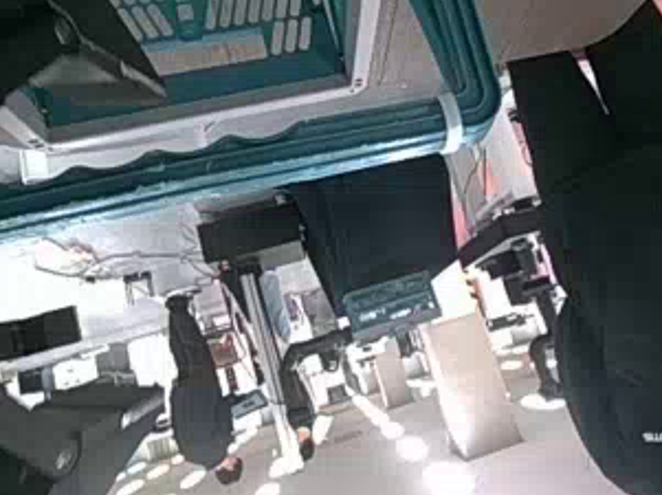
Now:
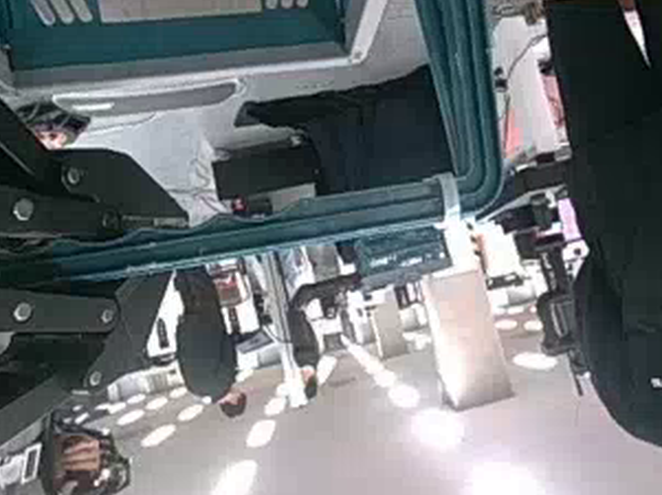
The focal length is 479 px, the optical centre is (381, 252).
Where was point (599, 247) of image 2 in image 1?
[577, 294]
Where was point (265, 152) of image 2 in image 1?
[248, 213]
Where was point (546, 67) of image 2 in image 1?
[515, 115]
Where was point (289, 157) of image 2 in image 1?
[273, 216]
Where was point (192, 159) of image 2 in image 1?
[178, 223]
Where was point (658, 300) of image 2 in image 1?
[641, 350]
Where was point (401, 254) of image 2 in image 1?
[390, 306]
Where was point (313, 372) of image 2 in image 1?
[309, 434]
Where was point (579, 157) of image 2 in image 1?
[549, 204]
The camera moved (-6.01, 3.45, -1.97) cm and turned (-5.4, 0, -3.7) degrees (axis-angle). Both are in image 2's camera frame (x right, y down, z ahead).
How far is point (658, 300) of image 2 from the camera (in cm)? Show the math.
Match in image 1: (641, 350)
Lens distortion: small
With the camera's turn undone = (641, 350) rotated by (5.4, 0, 3.7) degrees = (631, 320)
Parallax in x = 631 - 658 = -27 px
Pixels from centre = 631 - 381 = 250 px
Depth = (focal length · move right - pixels from centre · move ahead) / parallax = (479 · (-6.01) - 250 · (-1.97)) / (-27) = (-2878.79 - (-492.5)) / (-27) = -2386.29 / (-27) = 88.4 cm
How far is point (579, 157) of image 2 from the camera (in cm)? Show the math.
Match in image 1: (549, 204)
Lens distortion: small
With the camera's turn undone = (549, 204) rotated by (5.4, 0, 3.7) degrees = (555, 169)
Parallax in x = 555 - 579 = -24 px
Pixels from centre = 555 - 381 = 174 px
Depth = (focal length · move right - pixels from centre · move ahead) / parallax = (479 · (-6.01) - 174 · (-1.97)) / (-24) = (-2878.79 - (-342.78)) / (-24) = -2536.01 / (-24) = 105.7 cm
